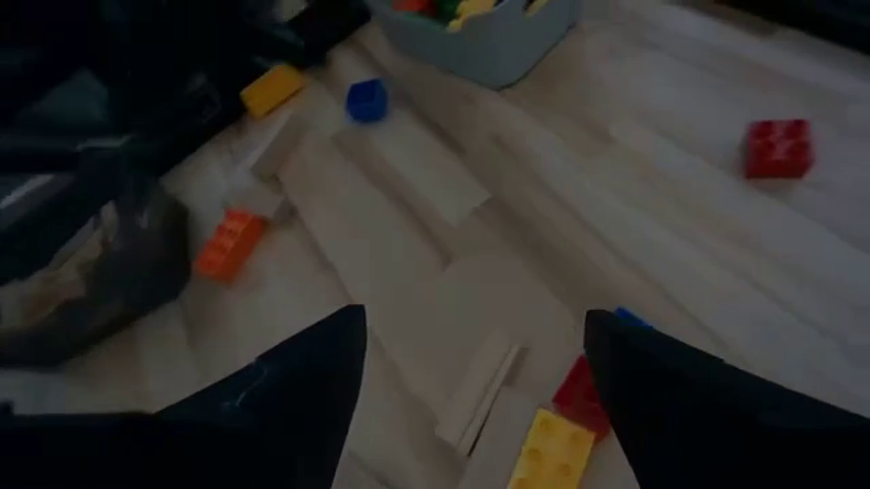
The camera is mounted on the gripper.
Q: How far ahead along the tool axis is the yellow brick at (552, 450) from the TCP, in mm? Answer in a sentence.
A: Ignoring sideways offset, the yellow brick at (552, 450) is ahead of the fingertips along the gripper's pointing direction by 84 millimetres.
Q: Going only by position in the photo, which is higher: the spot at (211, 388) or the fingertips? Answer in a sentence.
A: In the photo, the fingertips appear higher than the spot at (211, 388).
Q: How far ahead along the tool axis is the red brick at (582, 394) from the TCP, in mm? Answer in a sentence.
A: Ignoring sideways offset, the red brick at (582, 394) is ahead of the fingertips along the gripper's pointing direction by 100 millimetres.
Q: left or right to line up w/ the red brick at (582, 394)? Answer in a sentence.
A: Aligning the TCP with the red brick at (582, 394) requires a shift to the right.
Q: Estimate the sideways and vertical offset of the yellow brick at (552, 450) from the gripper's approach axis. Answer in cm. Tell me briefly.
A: You'd move 4.9 centimetres right and 12.6 centimetres down.
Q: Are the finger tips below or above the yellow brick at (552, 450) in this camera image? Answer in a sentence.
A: In the camera image, the finger tips are above the yellow brick at (552, 450).
